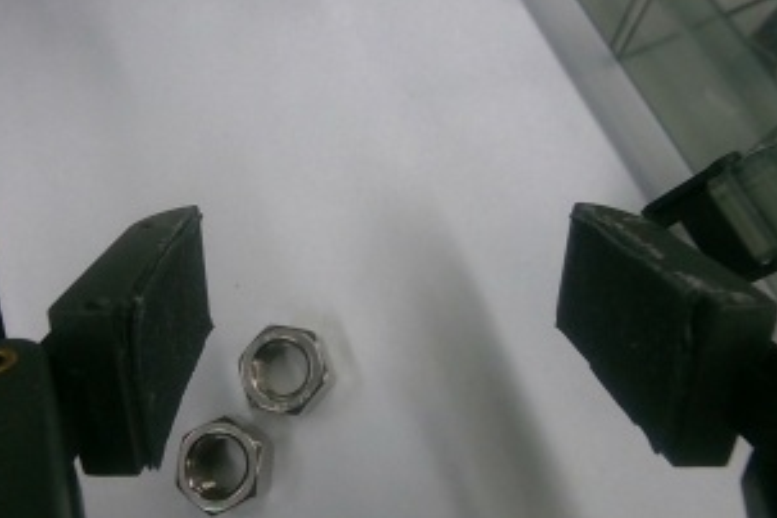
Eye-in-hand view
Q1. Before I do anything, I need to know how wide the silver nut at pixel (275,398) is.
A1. 2.2 cm

